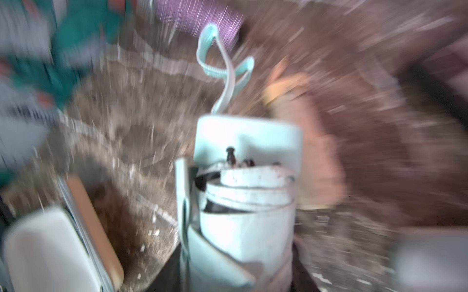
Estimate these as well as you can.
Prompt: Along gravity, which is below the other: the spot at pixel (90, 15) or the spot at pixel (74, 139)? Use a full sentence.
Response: Of the spot at pixel (90, 15) and the spot at pixel (74, 139), the spot at pixel (74, 139) is lower.

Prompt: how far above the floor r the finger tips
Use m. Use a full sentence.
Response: The fingertips are 0.150 metres off the floor.

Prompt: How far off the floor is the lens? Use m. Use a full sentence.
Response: The camera is 0.252 metres above the floor.

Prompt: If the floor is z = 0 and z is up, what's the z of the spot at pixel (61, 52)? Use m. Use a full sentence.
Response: Measured up from the floor, the spot at pixel (61, 52) is at 0.046 metres.

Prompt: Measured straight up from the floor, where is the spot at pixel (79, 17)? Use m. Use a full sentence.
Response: Relative to the floor, the height of the spot at pixel (79, 17) is 0.055 metres.

